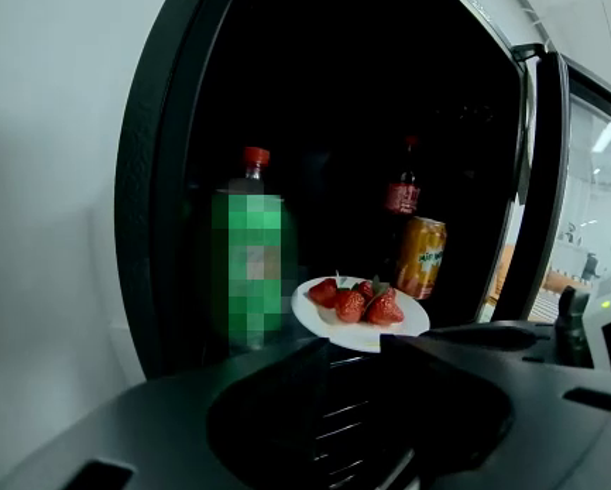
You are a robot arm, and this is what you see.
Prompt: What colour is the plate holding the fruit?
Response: White

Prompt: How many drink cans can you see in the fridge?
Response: One can

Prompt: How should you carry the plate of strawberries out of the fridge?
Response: Grip it firmly by the rim and keep it level so the strawberries don't roll off.

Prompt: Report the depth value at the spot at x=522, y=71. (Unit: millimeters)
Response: The spot at x=522, y=71 sits about 141 mm away.

